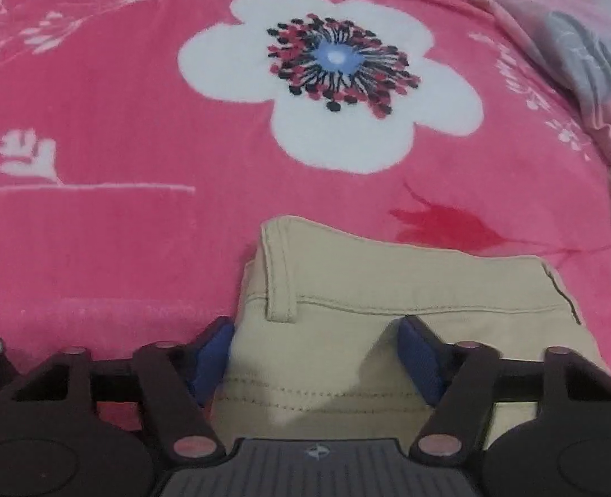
Check whether the distance from the camera to the point at (604,284) exceeds 100 mm.
Yes
What's the depth of the point at (87,148) in this frame?
204 mm
closest to cam between the point at (122,300) and the point at (308,420)?
The point at (308,420)
Is it more than 500 mm from the camera to the point at (261,55)?
No
How far does the point at (87,148) sit from the point at (261,55)?
147 mm
